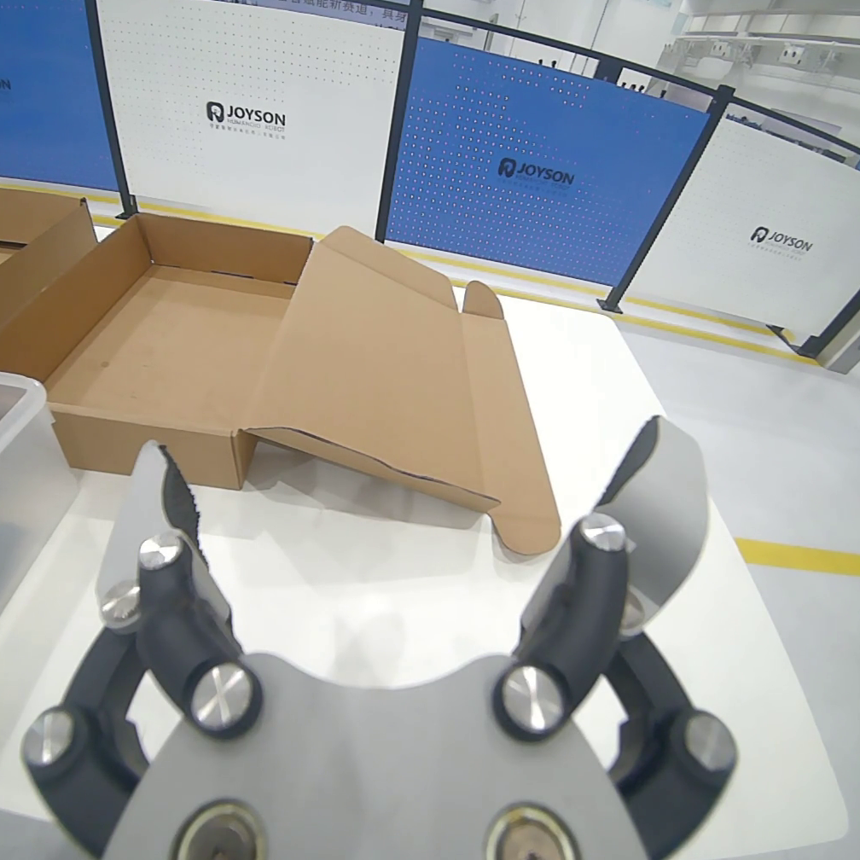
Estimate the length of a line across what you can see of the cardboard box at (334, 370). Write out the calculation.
Physical size ≈ 47.7 cm
Edges: (22, 310), (528, 408)
Apparent size = √((528 - 22)² + (408 - 310)²) = 515 px
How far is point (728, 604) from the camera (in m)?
0.308
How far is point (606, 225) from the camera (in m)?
2.155
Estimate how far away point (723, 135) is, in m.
1.780
